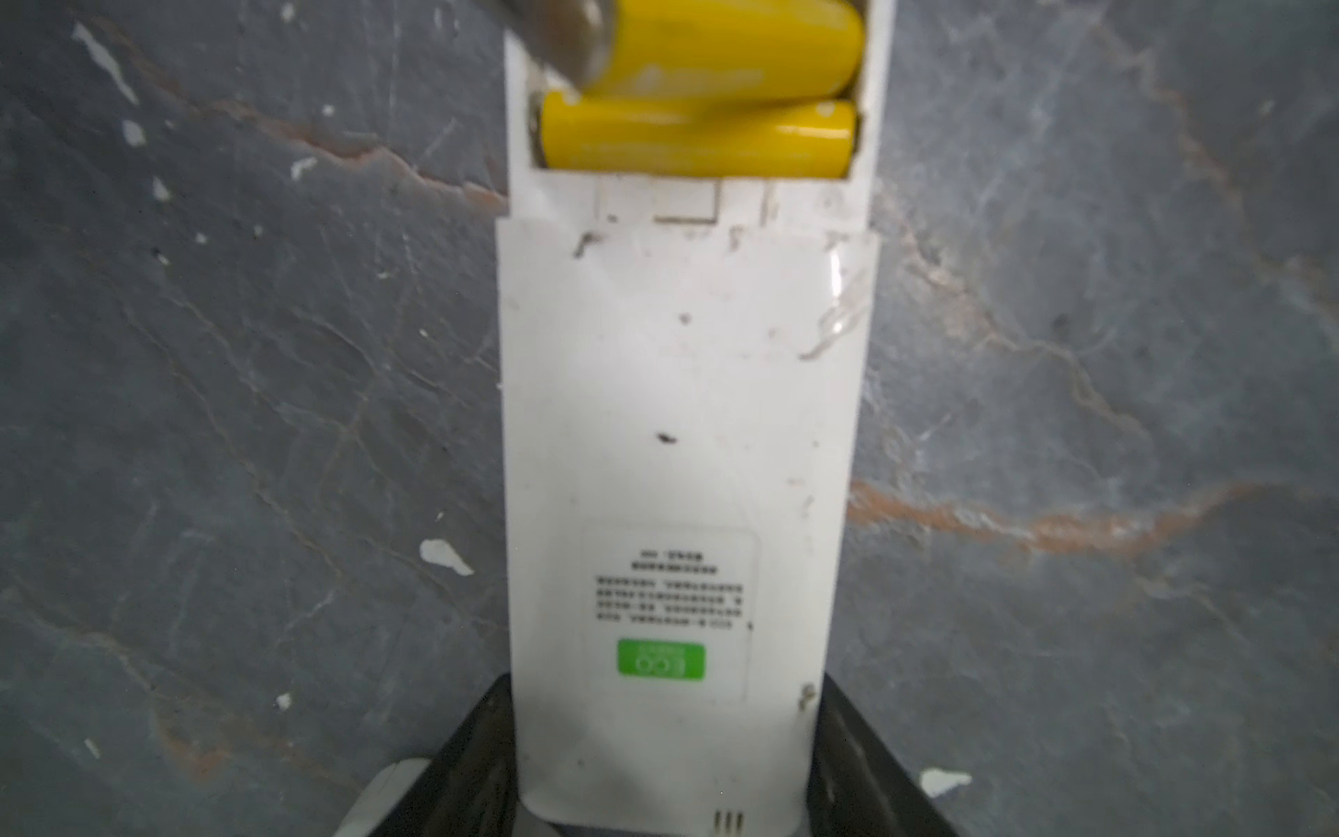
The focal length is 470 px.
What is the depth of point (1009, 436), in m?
0.086
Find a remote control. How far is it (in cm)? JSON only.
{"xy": [681, 405], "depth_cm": 7.1}
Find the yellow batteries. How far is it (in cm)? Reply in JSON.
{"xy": [696, 141], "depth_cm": 6.4}
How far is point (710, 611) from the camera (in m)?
0.077
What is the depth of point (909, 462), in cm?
8.8
